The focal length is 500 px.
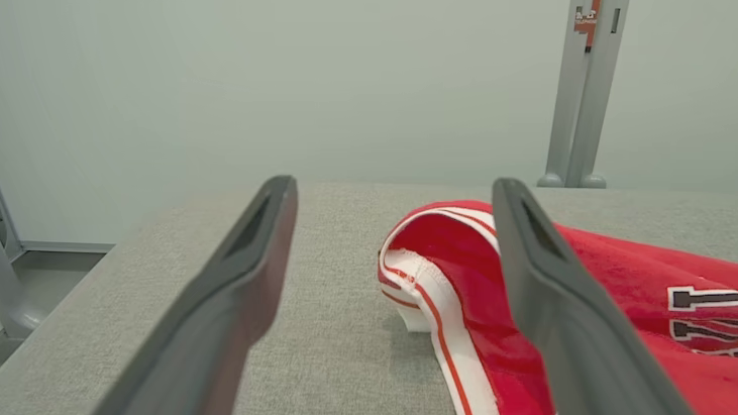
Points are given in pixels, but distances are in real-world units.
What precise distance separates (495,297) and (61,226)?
89.4cm

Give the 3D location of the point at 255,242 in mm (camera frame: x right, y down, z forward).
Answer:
(-19, 6, 87)

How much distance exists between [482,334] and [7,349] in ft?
2.47

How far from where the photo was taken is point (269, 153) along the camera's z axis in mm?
803

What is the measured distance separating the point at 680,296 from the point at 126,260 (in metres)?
0.40

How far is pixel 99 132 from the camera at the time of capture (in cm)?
80.6

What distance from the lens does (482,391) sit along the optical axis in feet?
0.89

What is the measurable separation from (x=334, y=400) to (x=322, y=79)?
55.2 centimetres

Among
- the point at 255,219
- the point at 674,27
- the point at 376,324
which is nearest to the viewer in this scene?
the point at 255,219

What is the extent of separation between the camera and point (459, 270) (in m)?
0.26

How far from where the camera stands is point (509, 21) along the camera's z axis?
0.67 meters

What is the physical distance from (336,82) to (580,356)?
703 millimetres

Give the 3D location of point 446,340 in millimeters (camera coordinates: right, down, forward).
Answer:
(45, 77, 291)

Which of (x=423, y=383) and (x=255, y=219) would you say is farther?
(x=423, y=383)

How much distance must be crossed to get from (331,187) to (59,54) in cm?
54.7

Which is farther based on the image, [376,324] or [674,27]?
[674,27]

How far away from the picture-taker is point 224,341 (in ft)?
0.24

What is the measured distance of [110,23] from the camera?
71.5 cm

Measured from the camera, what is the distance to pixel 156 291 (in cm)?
36.7

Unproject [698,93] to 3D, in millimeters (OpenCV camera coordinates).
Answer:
(488, -168, 702)

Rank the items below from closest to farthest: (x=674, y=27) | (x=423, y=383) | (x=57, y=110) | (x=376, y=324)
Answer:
1. (x=423, y=383)
2. (x=376, y=324)
3. (x=674, y=27)
4. (x=57, y=110)

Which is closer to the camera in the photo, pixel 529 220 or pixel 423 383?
pixel 529 220

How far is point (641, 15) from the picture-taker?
65.6 centimetres
